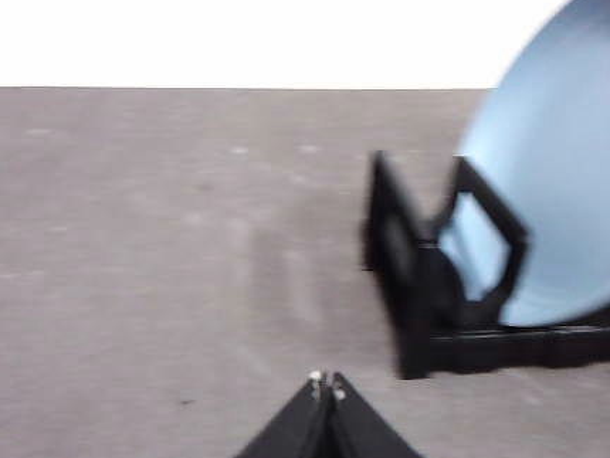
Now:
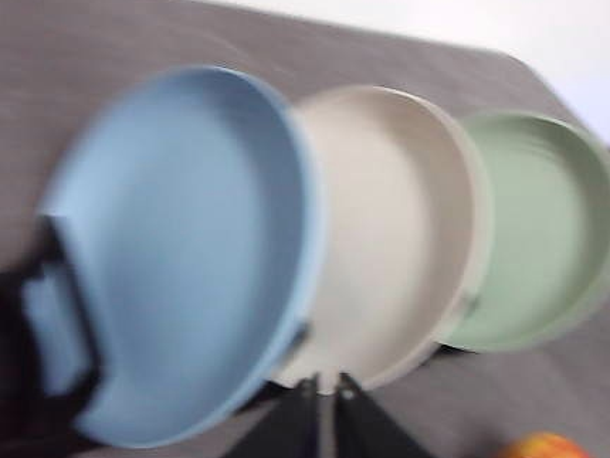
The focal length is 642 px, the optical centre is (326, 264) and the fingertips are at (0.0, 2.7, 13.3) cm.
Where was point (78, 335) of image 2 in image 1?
[495, 234]
